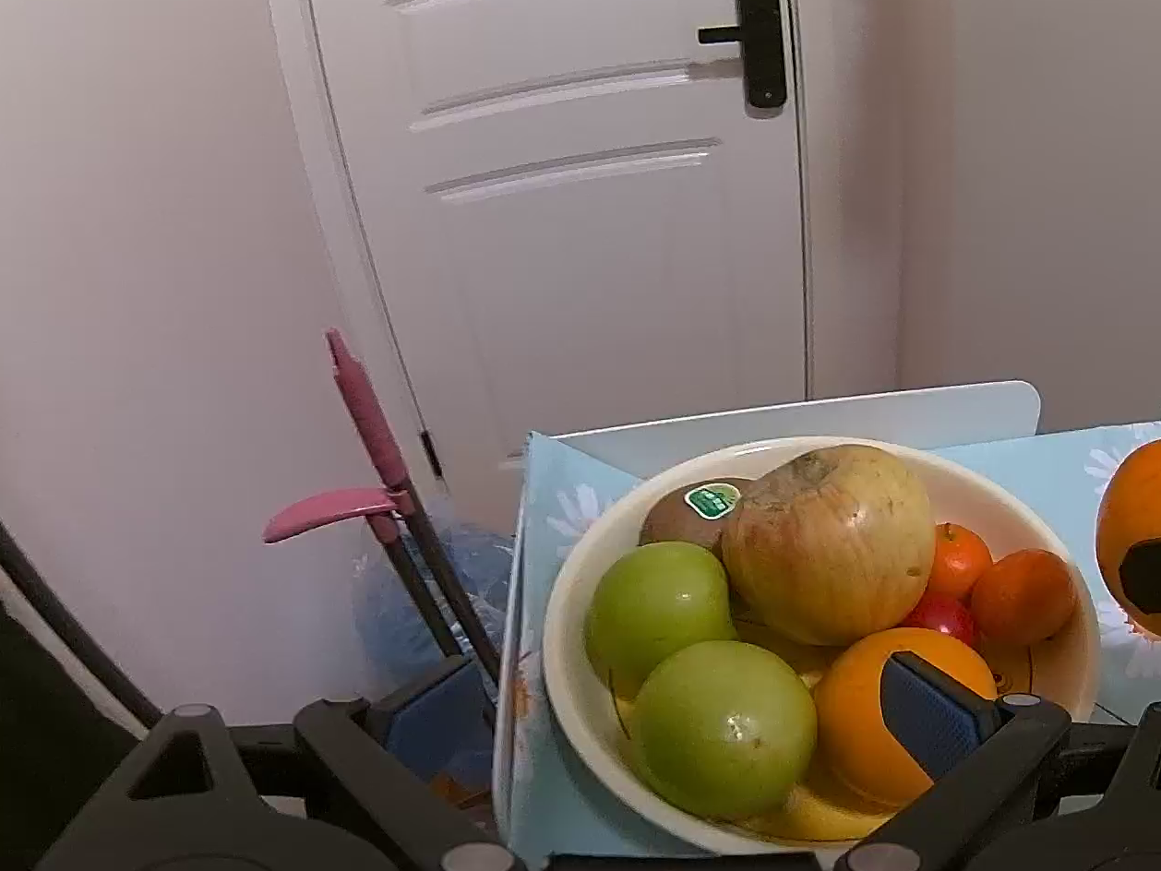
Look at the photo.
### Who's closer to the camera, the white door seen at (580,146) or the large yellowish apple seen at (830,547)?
the large yellowish apple

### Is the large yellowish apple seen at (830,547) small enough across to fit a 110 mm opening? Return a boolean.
true

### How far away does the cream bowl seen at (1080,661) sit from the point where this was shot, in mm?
around 202 mm

